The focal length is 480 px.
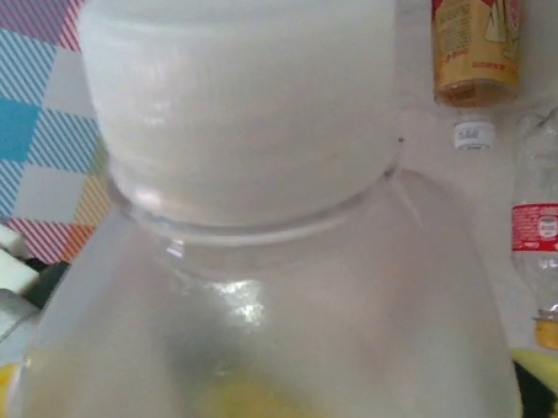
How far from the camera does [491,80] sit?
364 millimetres

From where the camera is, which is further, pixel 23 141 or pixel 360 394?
pixel 23 141

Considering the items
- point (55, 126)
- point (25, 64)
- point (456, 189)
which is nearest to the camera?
point (456, 189)

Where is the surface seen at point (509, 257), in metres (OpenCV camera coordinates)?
(0.184, 0.039, 0.385)

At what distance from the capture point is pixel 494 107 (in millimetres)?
404

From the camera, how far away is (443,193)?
17.21 inches

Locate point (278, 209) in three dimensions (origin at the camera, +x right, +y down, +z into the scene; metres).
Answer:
(0.000, 0.000, 0.077)

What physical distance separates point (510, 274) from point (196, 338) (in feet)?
1.207

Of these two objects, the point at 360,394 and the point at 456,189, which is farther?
the point at 456,189

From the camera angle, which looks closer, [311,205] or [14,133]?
[311,205]

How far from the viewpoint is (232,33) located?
0.067 m

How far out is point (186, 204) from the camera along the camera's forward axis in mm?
78

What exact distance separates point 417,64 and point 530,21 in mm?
111

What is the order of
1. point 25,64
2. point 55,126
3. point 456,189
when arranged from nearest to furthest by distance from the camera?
1. point 456,189
2. point 25,64
3. point 55,126

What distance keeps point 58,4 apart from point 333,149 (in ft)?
2.197

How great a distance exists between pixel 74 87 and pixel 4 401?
0.683 meters

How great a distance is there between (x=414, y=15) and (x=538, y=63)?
15.1 centimetres

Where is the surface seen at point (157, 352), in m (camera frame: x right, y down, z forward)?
(-0.018, 0.021, 0.072)

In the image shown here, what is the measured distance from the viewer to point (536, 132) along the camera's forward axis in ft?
1.077

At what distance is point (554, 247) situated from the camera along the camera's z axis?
0.998 ft

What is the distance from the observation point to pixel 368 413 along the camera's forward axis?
6.5cm

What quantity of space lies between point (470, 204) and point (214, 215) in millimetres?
382

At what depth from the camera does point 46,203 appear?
725 millimetres
